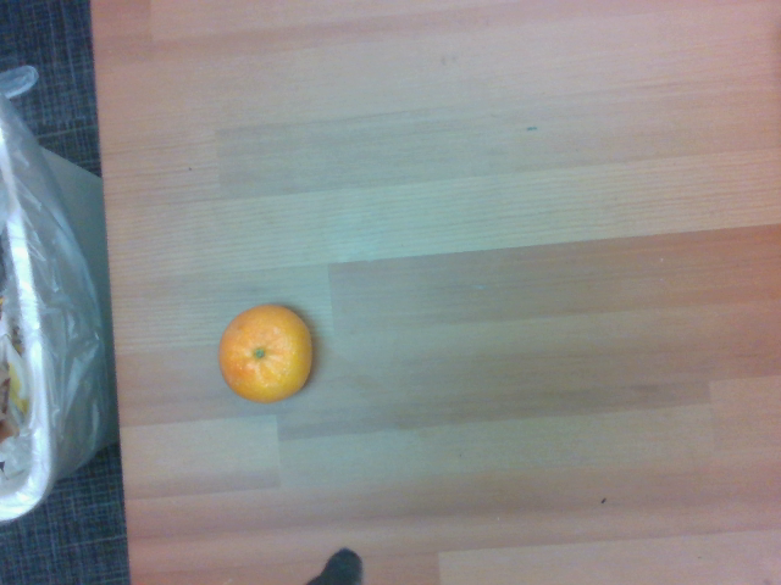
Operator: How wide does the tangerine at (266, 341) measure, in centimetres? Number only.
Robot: 5.1
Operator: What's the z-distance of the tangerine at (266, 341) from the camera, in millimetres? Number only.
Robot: 407
